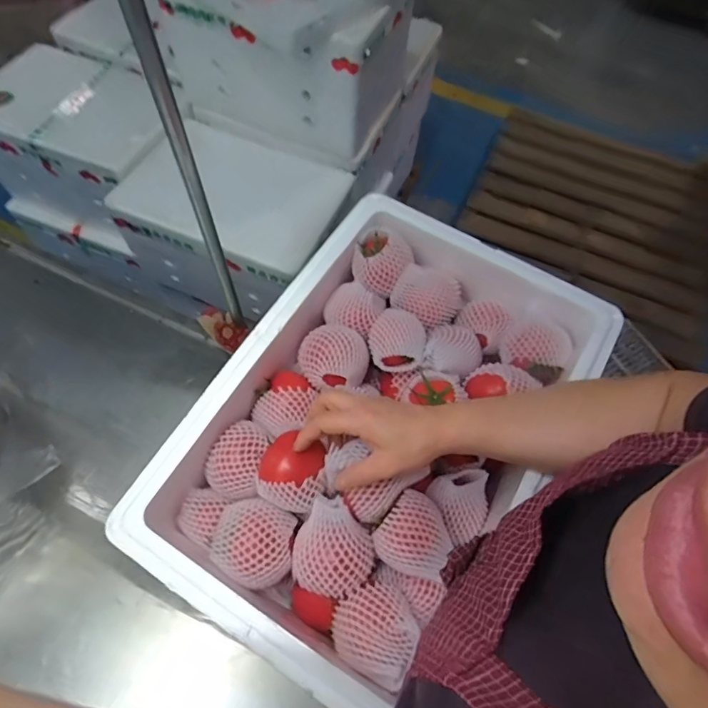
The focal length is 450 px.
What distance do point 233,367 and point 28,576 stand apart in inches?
18.56

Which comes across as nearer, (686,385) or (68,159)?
(686,385)

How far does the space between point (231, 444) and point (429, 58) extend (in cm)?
159.9

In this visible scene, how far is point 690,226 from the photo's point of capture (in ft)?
5.50

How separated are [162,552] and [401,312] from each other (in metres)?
0.38

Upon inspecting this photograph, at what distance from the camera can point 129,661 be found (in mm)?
610

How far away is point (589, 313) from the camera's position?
52.8cm

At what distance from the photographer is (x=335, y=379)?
1.746ft

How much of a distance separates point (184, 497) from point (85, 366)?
402 millimetres

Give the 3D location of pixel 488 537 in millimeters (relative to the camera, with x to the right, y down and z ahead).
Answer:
(104, 142, 348)

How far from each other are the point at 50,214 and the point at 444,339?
4.322 feet

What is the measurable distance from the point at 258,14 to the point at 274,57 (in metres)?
0.09

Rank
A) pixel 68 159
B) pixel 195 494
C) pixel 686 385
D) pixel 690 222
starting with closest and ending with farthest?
pixel 686 385 < pixel 195 494 < pixel 68 159 < pixel 690 222

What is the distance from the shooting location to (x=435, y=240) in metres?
0.58

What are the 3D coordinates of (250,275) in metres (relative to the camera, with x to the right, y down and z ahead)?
(-0.241, -0.183, 1.048)

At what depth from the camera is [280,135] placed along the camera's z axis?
3.884ft

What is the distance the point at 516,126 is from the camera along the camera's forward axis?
2.13 metres

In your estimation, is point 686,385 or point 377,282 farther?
point 377,282

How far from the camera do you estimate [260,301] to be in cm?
114.8

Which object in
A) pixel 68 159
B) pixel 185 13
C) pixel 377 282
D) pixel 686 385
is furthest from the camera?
pixel 68 159

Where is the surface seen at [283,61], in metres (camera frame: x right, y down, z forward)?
(-0.152, -0.630, 0.973)

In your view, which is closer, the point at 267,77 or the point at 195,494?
the point at 195,494

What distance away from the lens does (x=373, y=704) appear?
378 millimetres
